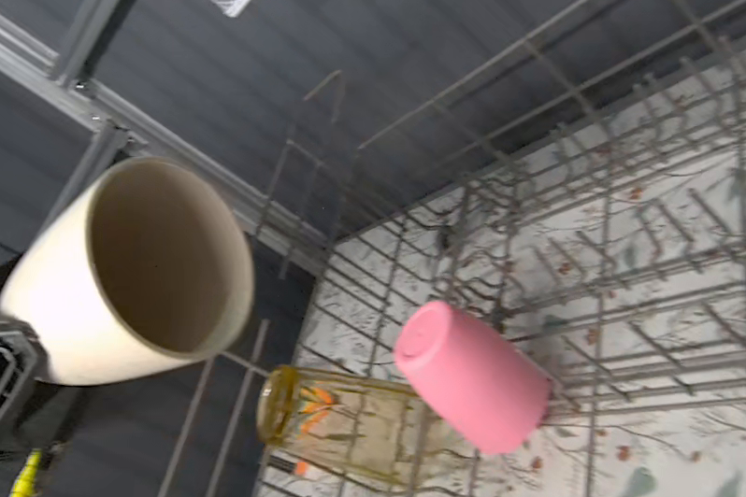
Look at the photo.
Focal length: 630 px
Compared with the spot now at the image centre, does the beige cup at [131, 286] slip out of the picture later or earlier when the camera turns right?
earlier
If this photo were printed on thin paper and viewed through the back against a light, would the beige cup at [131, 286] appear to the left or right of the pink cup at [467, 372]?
right
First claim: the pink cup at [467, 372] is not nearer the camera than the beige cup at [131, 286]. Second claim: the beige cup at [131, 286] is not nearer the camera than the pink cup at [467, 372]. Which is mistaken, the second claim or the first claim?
the second claim
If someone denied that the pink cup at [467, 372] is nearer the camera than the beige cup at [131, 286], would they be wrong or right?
right
